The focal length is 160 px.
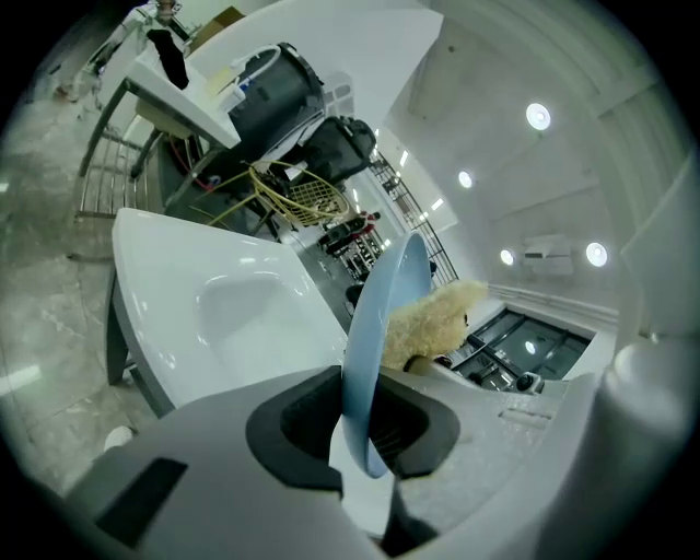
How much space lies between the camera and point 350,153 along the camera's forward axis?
0.903m

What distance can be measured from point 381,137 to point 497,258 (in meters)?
5.762

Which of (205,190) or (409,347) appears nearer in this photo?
(409,347)

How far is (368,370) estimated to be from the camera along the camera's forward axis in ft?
0.265

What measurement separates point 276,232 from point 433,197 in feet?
18.266

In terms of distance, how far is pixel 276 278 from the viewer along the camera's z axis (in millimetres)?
333

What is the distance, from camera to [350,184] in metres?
5.199

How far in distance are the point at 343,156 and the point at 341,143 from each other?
0.330 feet

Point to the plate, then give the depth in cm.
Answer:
(383, 318), 8.3 cm

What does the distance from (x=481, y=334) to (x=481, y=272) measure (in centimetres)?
211.1

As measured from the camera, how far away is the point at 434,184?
185.51 inches

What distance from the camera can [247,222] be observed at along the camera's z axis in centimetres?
127.6

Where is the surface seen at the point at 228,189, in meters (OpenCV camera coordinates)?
(-0.946, -0.738, 1.043)

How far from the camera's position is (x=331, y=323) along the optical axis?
0.438 m

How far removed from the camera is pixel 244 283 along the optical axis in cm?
25.1

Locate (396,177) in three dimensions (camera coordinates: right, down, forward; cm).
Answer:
(168.9, -360.5, 500.1)

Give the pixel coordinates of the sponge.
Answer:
(432, 323)

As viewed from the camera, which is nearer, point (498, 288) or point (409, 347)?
point (409, 347)

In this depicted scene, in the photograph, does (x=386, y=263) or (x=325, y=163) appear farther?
(x=325, y=163)
